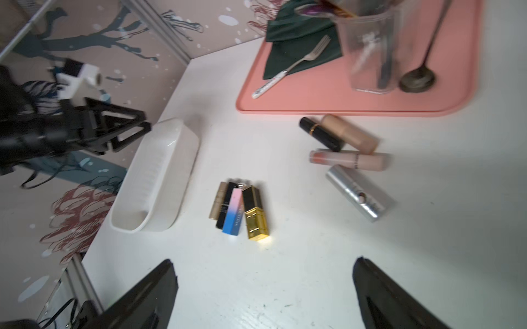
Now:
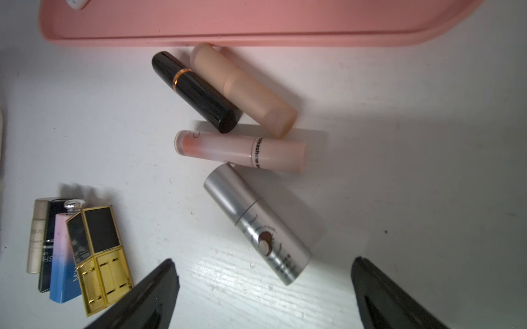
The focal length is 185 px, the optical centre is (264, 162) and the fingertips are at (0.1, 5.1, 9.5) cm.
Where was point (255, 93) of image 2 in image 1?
[355, 134]
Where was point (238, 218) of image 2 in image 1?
[344, 189]
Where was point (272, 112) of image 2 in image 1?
[364, 142]
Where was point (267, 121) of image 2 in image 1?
[361, 146]
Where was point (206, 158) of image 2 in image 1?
[325, 163]
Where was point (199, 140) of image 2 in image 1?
[323, 154]
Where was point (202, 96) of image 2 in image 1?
[326, 135]
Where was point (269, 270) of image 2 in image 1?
[359, 216]
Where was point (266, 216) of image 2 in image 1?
[360, 187]
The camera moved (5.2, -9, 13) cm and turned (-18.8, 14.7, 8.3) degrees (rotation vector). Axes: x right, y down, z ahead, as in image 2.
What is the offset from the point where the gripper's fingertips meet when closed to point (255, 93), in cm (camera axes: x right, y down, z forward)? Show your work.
Same point in image 1: (355, 134)
Lens distortion: small
With the camera's turn undone = (355, 134) rotated by (18.8, -14.7, -8.3) degrees = (299, 61)
Disparity in x = 299 - 255 = 44 px
Pixels from centre = 299 - 264 = 35 px
Depth = (focal length * move right - pixels from centre * move ahead) / disparity = (185 * 5.2 - 35 * 13) / 44 = (962 - 455) / 44 = 507 / 44 = 11.5 cm
Right of the camera ≈ -0.6 cm
Down from the camera ≈ -4.0 cm
From the fingertips = (right, down, depth) - fingertips = (-0.6, -4.0, 11.5) - (0.1, 5.1, 9.5) = (-0.7, -9.1, 2.0) cm
Between the fingers? no
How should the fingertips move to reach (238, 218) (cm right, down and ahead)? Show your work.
Same point in image 1: (344, 189)
Lens distortion: small
With the camera's turn undone = (344, 189) rotated by (18.8, -14.7, -8.3) degrees = (291, 120)
Disparity in y = 120 - 218 = -98 px
Pixels from centre = 120 - 162 = -42 px
Depth = (focal length * move down - pixels from centre * move ahead) / disparity = (185 * (-9) - (-42) * 13) / (-98) = (-1665 - (-546)) / (-98) = -1119 / (-98) = 11.4 cm
Right of the camera ≈ -1.6 cm
Down from the camera ≈ 3.2 cm
From the fingertips = (right, down, depth) - fingertips = (-1.6, 3.2, 11.4) - (0.1, 5.1, 9.5) = (-1.7, -1.9, 1.9) cm
Between the fingers? no
